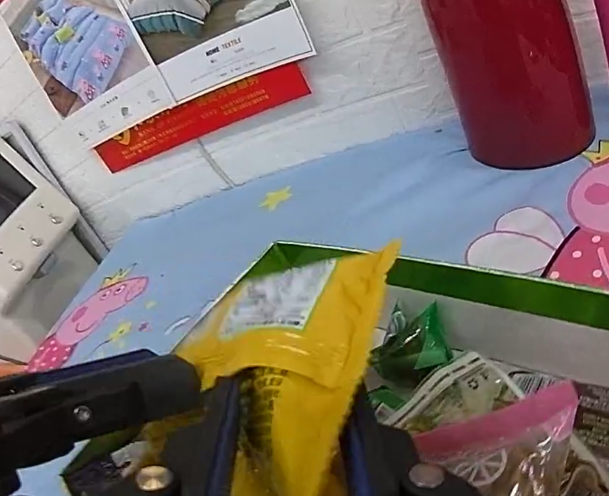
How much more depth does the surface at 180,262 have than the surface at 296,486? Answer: about 42.7 centimetres
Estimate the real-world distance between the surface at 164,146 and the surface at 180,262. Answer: about 19.0 centimetres
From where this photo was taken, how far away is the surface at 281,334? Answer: about 11.6 centimetres
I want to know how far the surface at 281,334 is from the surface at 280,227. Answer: about 36.8 centimetres
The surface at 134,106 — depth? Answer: about 55.8 centimetres
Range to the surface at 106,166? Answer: about 66.7 centimetres
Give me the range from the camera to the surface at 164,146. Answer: about 60.8 centimetres
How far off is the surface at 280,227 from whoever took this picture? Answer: about 48.1 centimetres
